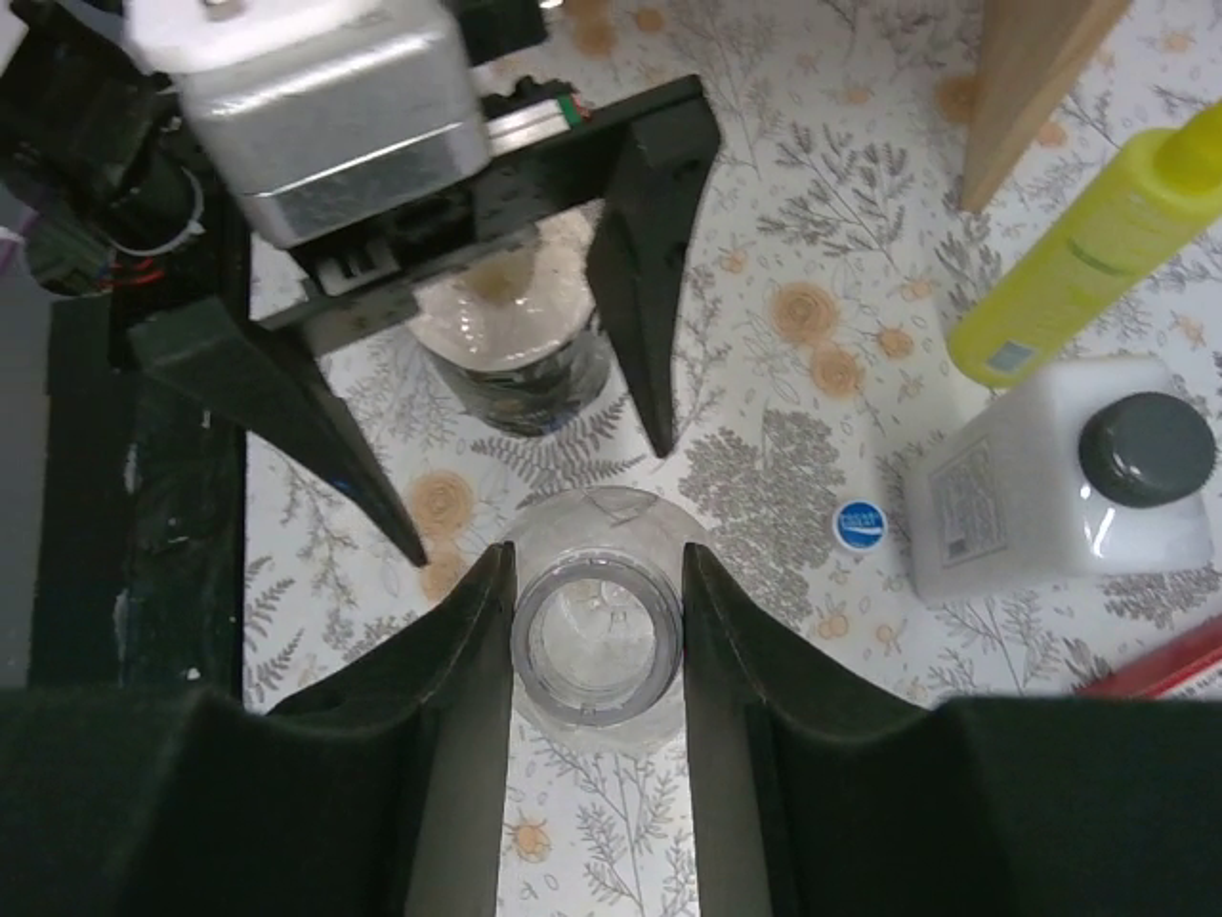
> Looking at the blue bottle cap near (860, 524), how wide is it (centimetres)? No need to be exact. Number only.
3
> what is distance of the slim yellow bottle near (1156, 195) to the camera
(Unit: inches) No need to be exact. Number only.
10
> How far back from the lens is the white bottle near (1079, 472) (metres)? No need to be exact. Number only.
0.24
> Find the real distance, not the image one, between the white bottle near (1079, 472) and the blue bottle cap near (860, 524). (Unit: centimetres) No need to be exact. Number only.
15
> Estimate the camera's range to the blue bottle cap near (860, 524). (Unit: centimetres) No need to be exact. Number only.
39
